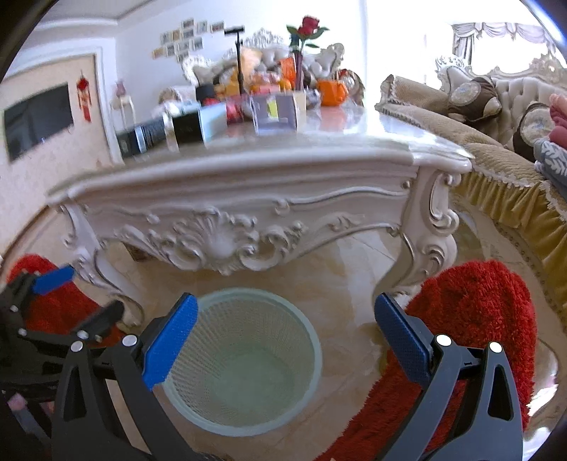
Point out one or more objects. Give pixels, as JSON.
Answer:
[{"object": "fringed cover", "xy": [513, 184]}]

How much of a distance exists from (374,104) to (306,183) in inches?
65.28

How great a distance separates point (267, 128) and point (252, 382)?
1.696ft

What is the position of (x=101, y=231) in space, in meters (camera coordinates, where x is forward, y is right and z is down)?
(0.318, -0.374, -0.002)

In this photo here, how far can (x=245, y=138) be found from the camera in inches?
8.72

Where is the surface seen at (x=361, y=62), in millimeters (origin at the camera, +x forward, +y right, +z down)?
(2155, 1008, -2317)

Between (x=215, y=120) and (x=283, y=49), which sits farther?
(x=283, y=49)

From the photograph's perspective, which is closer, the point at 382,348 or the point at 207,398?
the point at 207,398

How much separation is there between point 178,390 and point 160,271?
0.579m

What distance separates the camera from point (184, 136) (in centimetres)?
21.6

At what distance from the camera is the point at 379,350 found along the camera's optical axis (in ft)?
1.561

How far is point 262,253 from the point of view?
33.0 centimetres

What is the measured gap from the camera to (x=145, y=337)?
6.8 cm

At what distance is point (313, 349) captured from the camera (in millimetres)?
281

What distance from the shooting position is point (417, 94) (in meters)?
1.119

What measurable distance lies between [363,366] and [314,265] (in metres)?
0.371

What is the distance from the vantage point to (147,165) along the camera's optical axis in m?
0.212

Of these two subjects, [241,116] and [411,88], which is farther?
[411,88]
